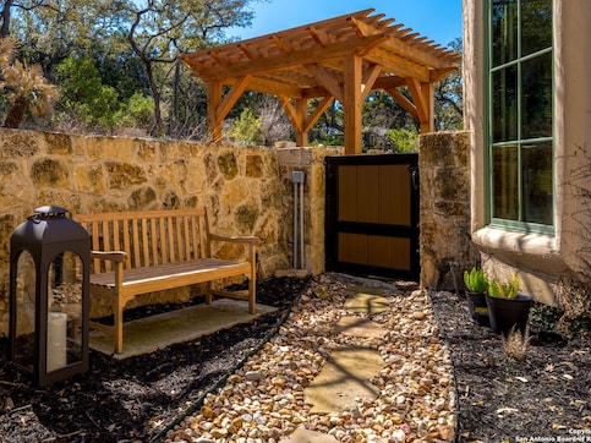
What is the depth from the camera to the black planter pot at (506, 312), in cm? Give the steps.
Opposite edges: (486, 301), (532, 301)
True size parallel to the image plane ≈ 30.5 cm
Size in the image = 532 - 486 = 46 px
Focal length ≈ 490 px
Distance from the camera = focal length · true size / size in the image = 490 · 30.5 / 46 = 324.9 cm
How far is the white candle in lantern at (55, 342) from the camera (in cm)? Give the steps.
Opposite edges: (56, 311), (56, 370)
True size parallel to the image plane ≈ 32.8 cm
Size in the image = 370 - 311 = 59 px
Distance from the camera = focal length · true size / size in the image = 490 · 32.8 / 59 = 272.4 cm
